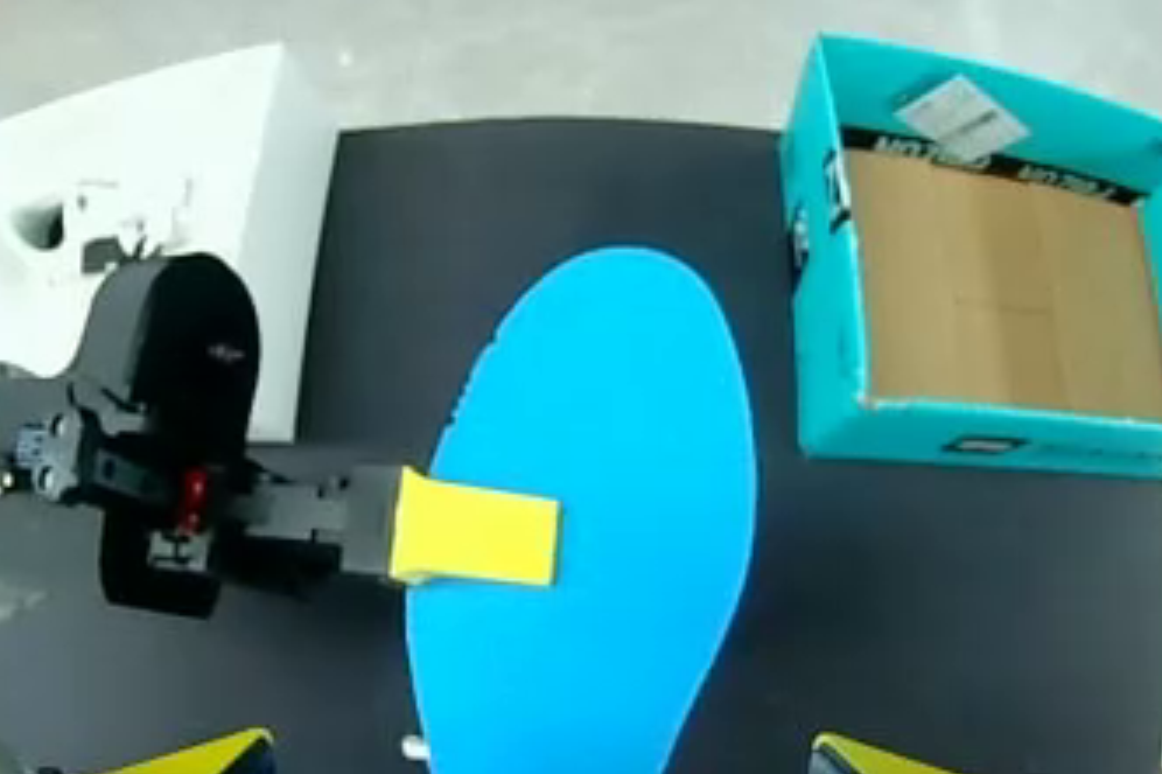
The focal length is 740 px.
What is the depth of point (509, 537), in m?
0.183
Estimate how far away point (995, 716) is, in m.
0.504
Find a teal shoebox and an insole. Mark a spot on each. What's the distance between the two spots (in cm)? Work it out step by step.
Teal shoebox: at (1020, 253), depth ~ 54.8 cm
Insole: at (607, 411), depth ~ 19.7 cm
Gap in the image plane ~ 45.1 cm
Depth gap = 54.8 - 19.7 = 35.1 cm
Total distance = sqrt(gap in the image plane**2 + depth gap**2) = sqrt(45.1**2 + 35.1**2) = 57.1 cm
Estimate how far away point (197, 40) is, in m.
1.656
